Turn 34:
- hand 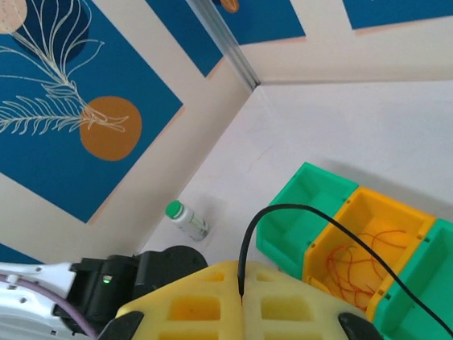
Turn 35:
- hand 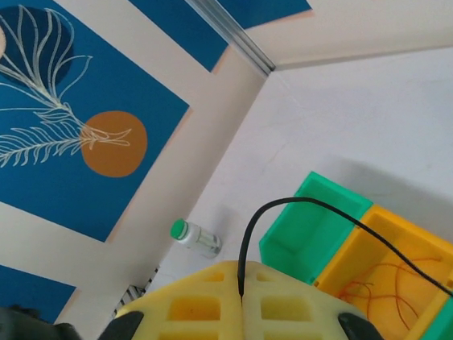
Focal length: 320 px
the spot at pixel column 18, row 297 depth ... 727 mm
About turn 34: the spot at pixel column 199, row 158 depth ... 989 mm
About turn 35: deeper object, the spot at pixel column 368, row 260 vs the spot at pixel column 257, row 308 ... The spot at pixel column 368, row 260
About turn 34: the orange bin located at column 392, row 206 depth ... 444 mm
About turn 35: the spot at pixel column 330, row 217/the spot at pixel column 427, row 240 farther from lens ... The spot at pixel column 330, row 217
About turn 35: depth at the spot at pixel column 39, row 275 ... 740 mm
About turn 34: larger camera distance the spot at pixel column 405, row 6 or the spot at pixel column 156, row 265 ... The spot at pixel column 405, row 6
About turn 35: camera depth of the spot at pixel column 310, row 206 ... 500 mm
